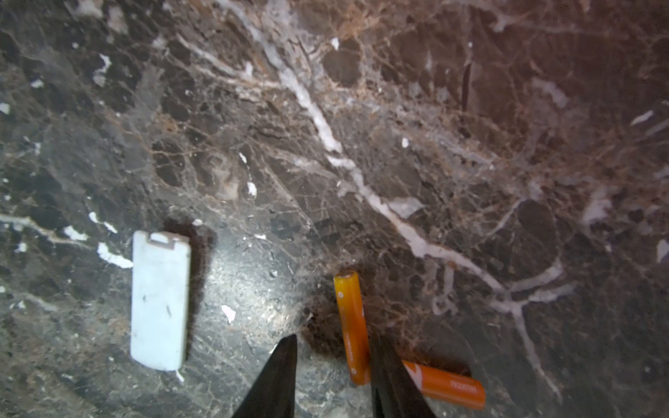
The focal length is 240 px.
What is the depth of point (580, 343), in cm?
9.9
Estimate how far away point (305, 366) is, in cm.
10.8
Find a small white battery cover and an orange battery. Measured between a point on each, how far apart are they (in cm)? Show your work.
Small white battery cover: pixel (161, 250), depth ≈ 9.7 cm
Orange battery: pixel (347, 283), depth ≈ 9.6 cm
Difference across the image ≈ 7.8 cm
Depth difference = 9.7 − 9.6 = 0.1 cm
Total distance = √(difference across the image² + depth difference²) = √(7.8² + 0.1²) = 7.8 cm
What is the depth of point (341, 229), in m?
0.101
